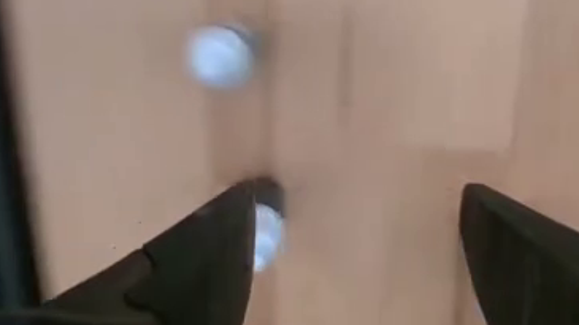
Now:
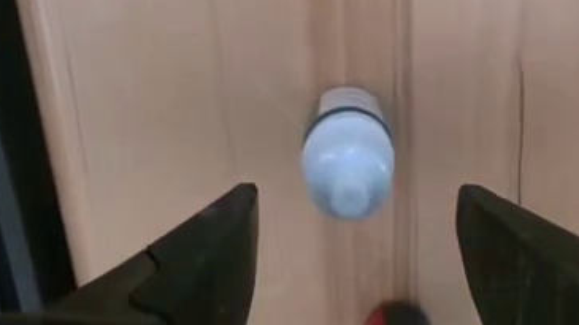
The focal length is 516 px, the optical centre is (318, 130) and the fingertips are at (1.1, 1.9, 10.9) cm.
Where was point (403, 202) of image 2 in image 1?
[266, 98]
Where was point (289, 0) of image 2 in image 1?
out of view
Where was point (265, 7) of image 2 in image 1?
out of view
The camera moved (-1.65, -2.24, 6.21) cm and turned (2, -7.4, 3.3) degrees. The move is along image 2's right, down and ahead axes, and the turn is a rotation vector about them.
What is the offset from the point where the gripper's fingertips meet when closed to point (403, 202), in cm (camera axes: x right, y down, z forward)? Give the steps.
Match in image 1: (266, 98)
Lens distortion: small
Without the rotation = (266, 98) rotated by (-2, 7.4, -3.3) degrees = (332, 117)
Parallax in y = 117 - 202 = -85 px
Pixels from centre = 117 - 130 = -13 px
Depth = (focal length * move down - pixels from centre * move ahead) / parallax = (516 * (-2.24) - (-13) * 6.21) / (-85) = (-1155.84 - (-80.73)) / (-85) = -1075.11 / (-85) = 12.6 cm
Right of the camera = (x - centre x) * depth / focal length = (403 - 318) * 12.6 / 516 = 2.1 cm
Down from the camera = (y - centre y) * depth / focal length = (202 - 130) * 12.6 / 516 = 1.8 cm
From the fingertips = (right, down, depth) - fingertips = (2.1, 1.8, 12.6) - (1.1, 1.9, 10.9) = (1.0, -0.1, 1.7) cm
Between the fingers? no
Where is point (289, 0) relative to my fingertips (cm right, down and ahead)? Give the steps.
Match in image 1: out of view, so can't triangulate
Depth by eye ~ 11.8 cm
Right of the camera = (x - centre x) * depth / focal length = (289 - 318) * 11.8 / 516 = -0.7 cm
Down from the camera = (y - centre y) * depth / focal length = (0 - 130) * 11.8 / 516 = -3.0 cm
From the fingertips = (right, down, depth) - fingertips = (-0.7, -3.0, 11.8) - (1.1, 1.9, 10.9) = (-1.8, -4.9, 0.9) cm
Between the fingers? no
